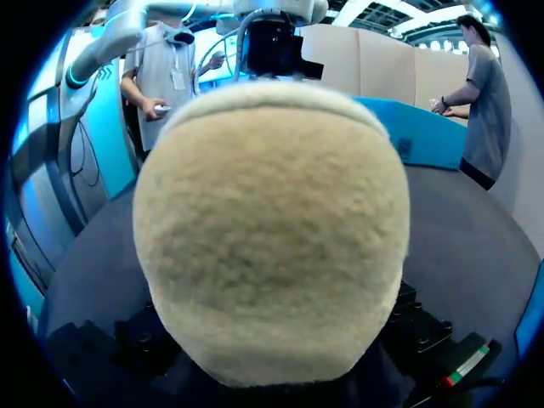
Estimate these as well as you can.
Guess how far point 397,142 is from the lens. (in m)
Around 0.312 m.
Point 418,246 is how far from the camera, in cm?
Around 14.5 cm.
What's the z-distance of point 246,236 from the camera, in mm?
Around 34 mm.
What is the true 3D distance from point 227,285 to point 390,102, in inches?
Around 16.5 in.
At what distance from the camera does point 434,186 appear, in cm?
Around 25.1 cm.
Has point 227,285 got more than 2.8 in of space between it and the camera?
No.
